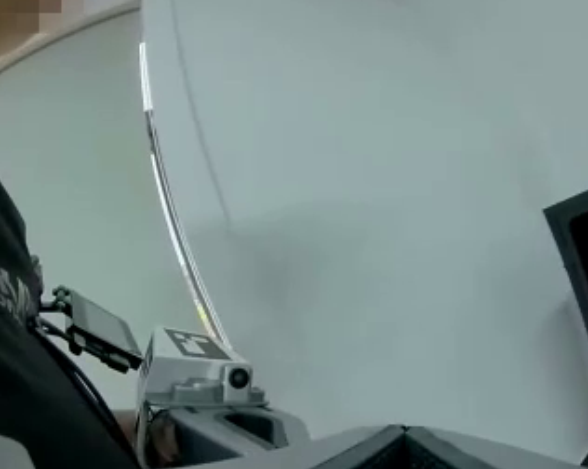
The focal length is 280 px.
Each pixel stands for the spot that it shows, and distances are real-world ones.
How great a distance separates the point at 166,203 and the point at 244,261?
0.25 metres

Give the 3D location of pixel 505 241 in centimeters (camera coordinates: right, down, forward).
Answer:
(61.5, -0.4, 68.1)

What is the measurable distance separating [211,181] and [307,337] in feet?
1.39

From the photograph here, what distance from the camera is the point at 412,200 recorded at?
70.9cm

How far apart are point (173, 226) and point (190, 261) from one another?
99 mm

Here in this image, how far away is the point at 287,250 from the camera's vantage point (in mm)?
657

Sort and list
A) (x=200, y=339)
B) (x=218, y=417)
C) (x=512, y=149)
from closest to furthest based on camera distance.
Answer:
(x=218, y=417) → (x=200, y=339) → (x=512, y=149)

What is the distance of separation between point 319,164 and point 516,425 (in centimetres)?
91.7

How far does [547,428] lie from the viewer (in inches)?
18.88

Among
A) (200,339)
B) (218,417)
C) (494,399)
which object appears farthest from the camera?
(494,399)

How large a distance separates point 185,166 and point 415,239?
59.4 cm

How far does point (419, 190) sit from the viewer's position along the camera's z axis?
2.359ft

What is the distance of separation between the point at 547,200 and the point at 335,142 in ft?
2.37

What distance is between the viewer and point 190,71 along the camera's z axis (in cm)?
81.9

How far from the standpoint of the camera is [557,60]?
57.2 cm

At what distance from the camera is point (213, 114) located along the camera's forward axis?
767 millimetres

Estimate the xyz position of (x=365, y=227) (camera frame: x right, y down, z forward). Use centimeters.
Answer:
(17.0, -1.9, 67.8)

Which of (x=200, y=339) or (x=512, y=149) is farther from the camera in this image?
(x=512, y=149)

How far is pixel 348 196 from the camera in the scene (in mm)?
703

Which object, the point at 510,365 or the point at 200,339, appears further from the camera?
the point at 510,365

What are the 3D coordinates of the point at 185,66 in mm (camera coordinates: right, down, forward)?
(-340, -486, 826)

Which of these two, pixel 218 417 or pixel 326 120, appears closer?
pixel 218 417

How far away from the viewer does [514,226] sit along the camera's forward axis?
69.7 centimetres
